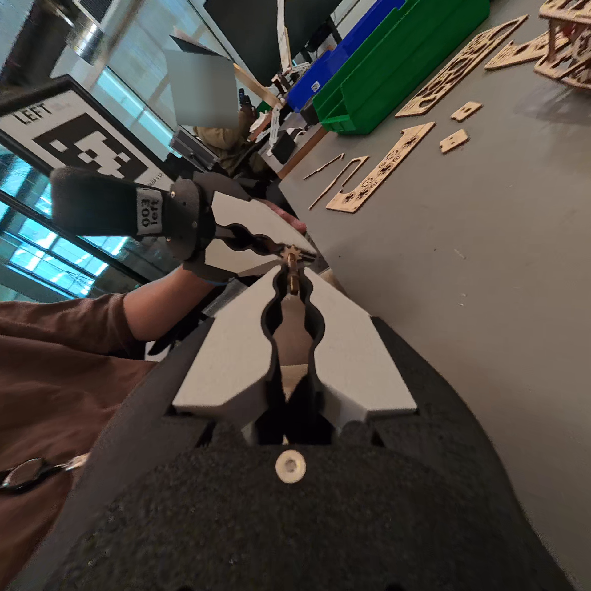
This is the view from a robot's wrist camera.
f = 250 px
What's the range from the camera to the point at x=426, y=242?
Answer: Roughly 231 millimetres
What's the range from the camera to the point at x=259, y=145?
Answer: Roughly 1621 millimetres
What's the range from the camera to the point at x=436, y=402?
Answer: Roughly 65 millimetres
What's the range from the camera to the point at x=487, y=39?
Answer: Roughly 377 millimetres
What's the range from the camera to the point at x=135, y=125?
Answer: Roughly 4294 millimetres
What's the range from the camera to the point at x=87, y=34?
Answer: Roughly 3060 millimetres
